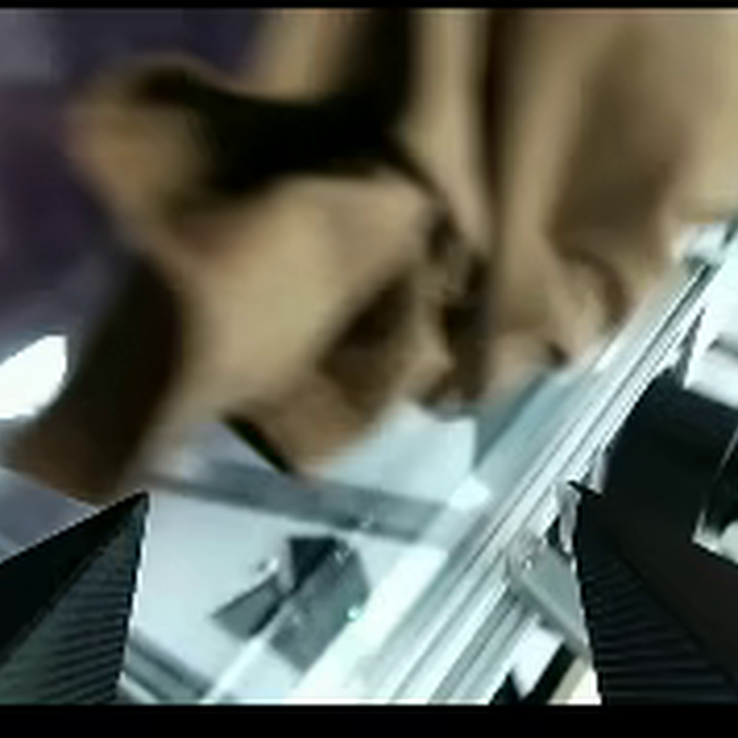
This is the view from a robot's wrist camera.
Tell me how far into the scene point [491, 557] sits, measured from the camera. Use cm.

59.2 cm, roughly.

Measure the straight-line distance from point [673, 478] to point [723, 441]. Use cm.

Roughly 4.1 cm.

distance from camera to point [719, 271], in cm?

It's 80.9 cm away.

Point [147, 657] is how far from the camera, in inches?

About 12.7 in.

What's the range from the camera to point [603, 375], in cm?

About 67.7 cm from the camera.

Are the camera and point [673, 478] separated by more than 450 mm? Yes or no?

yes

